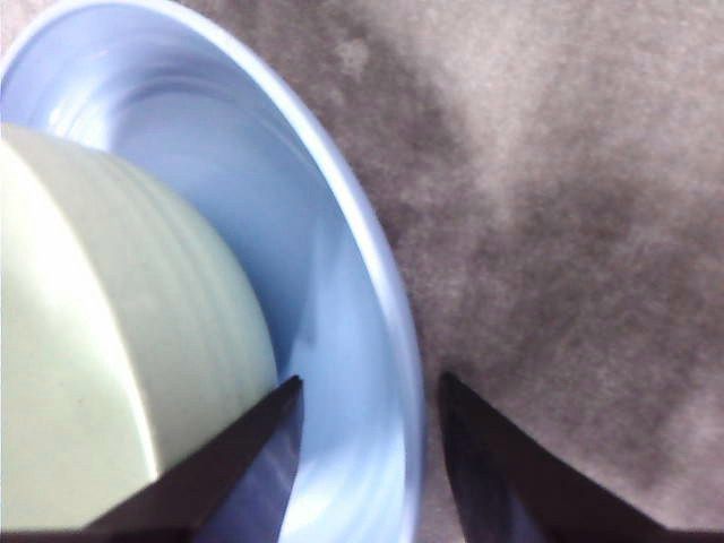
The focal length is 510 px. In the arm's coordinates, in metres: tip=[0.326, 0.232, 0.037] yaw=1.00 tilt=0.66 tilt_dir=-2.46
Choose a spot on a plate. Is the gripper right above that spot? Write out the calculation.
Plate: at (327, 284)
Where the gripper would land: (379, 390)
Gap right in the picture ≈ -0.016 m
Gap up in the picture ≈ 0.024 m
Picture right, in the arm's axes = (cos(yaw), sin(yaw)) = (cos(1.00), sin(1.00)) = (0.540, 0.841)
Picture up, in the arm's axes = (-sin(yaw), cos(yaw)) = (-0.841, 0.540)
Move = gap right × picture right + gap up × picture up = -0.016 × (0.540, 0.841) + 0.024 × (-0.841, 0.540) = (-0.029, 0.000) m
Goal = tip + move = (0.326, 0.232) + (-0.029, 0.000) = (0.297, 0.232) m
Length of the move = √((-0.029)² + 0.000²) = 0.029 m
Lined up (within 0.02 m)? 0.029 ≥ 0.02, so no
